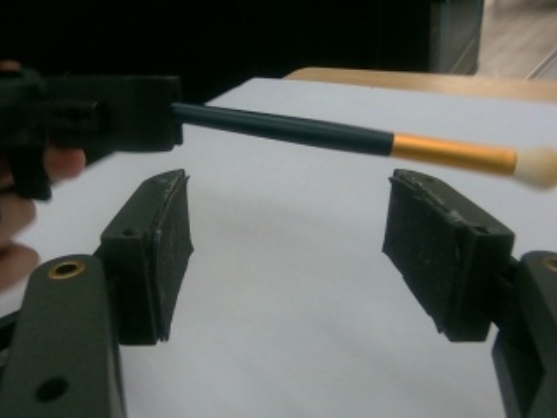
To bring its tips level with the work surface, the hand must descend 10 cm.
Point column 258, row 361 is 0 cm above the work surface.
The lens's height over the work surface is 17 cm.
